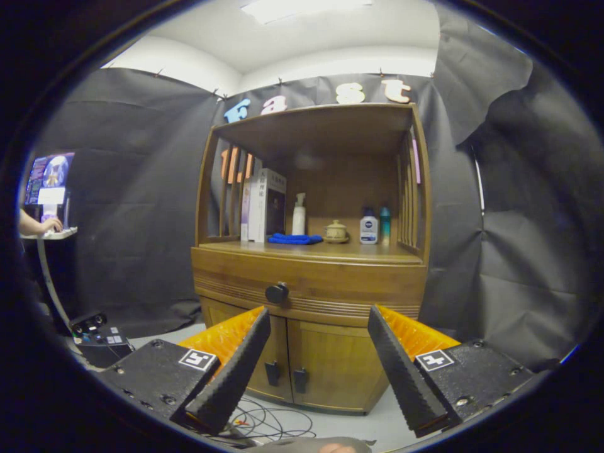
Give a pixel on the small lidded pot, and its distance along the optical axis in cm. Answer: (335, 232), 64.5 cm
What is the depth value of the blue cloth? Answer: 61.9 cm.
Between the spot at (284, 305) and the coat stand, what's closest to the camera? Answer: I don't see the coat stand anywhere in the frame.
